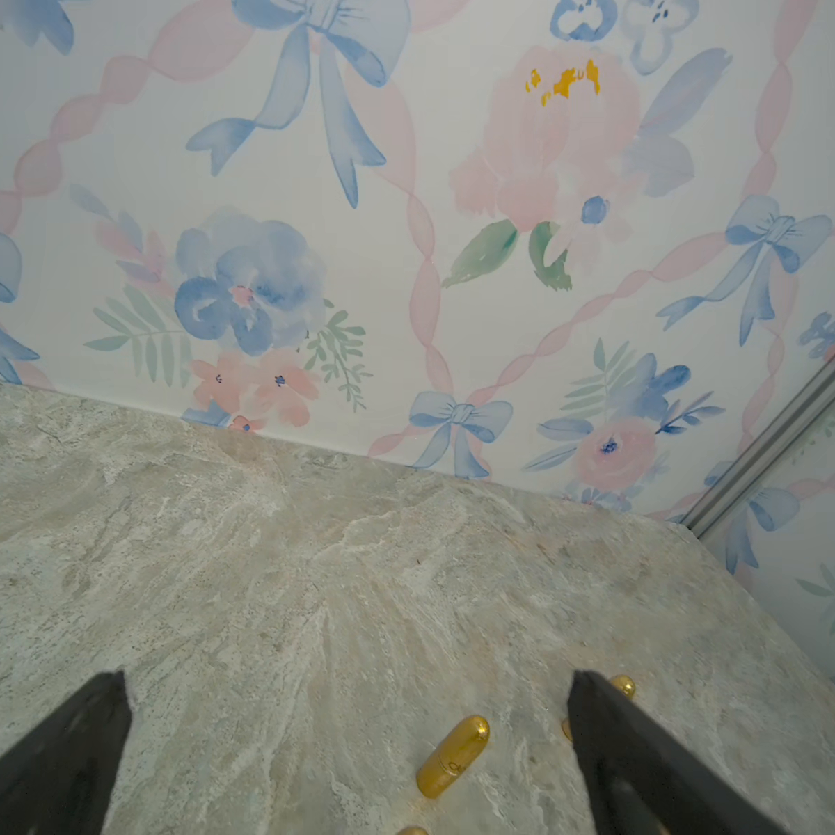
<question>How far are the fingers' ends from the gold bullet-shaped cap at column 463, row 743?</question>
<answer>23.1 cm</answer>
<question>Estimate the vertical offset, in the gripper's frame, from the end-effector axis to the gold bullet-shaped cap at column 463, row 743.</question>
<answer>down 19.5 cm</answer>
